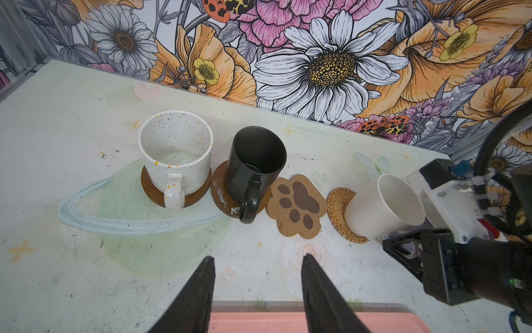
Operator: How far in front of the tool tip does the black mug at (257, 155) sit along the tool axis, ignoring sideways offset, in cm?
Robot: 23.2 centimeters
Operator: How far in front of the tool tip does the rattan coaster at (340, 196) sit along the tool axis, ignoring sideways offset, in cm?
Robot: 25.8 centimeters
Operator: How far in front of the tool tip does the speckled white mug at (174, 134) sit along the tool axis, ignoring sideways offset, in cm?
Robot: 21.4 centimeters
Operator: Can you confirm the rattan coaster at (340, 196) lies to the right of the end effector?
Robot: Yes
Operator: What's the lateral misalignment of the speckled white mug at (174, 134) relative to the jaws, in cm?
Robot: Left by 12.7 centimeters
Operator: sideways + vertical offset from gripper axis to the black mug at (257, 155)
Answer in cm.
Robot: Right by 0.1 centimeters / down by 5.0 centimeters
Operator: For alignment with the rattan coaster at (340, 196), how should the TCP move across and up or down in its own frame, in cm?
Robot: Right by 17.7 centimeters / down by 15.2 centimeters
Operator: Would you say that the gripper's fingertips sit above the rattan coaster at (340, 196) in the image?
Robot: No
